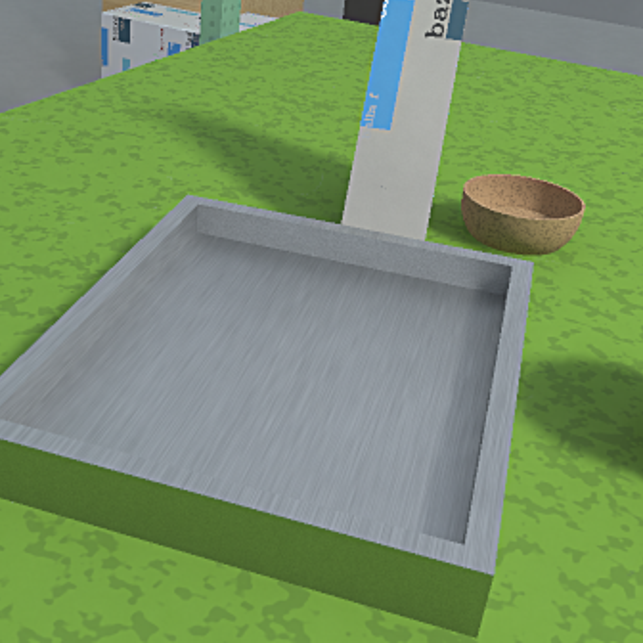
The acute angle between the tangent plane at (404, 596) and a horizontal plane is 90°.
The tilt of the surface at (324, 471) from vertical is 90°.
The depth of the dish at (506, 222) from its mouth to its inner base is 1.7 centimeters.
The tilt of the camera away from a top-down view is 61°.
